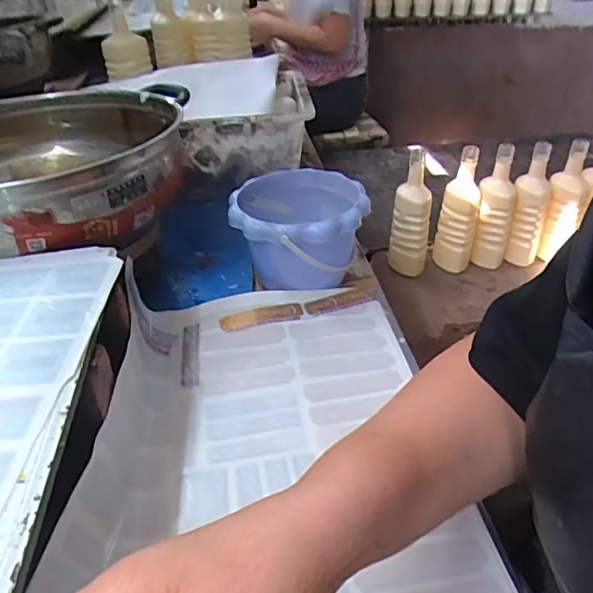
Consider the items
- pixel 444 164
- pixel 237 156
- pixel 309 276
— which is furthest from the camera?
pixel 444 164

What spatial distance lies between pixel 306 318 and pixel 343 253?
3.29 inches

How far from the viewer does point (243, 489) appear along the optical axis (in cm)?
42.3

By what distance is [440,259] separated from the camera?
121.2 cm

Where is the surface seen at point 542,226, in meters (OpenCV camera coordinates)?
(0.526, -0.150, 1.112)

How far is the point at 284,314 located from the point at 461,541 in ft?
0.956

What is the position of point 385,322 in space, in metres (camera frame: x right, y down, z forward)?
(0.100, 0.029, 0.581)

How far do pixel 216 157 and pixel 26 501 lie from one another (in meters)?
0.633

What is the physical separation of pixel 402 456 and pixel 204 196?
0.678 m

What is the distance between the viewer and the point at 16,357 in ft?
1.194

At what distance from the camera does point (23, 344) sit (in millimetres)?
374

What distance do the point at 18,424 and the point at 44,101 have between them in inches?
21.44

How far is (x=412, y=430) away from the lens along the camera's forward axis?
0.278 metres

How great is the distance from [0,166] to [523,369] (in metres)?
0.654

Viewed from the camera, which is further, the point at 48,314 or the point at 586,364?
the point at 48,314

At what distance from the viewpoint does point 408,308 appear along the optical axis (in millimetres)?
1043

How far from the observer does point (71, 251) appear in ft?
1.550

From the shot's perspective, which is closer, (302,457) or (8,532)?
(8,532)

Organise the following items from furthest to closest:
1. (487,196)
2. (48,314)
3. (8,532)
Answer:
(487,196), (48,314), (8,532)

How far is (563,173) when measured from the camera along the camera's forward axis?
107.1cm

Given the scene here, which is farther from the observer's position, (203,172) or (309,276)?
(203,172)

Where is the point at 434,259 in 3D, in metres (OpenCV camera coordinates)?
(0.320, -0.087, 1.206)

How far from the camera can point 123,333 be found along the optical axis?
433mm
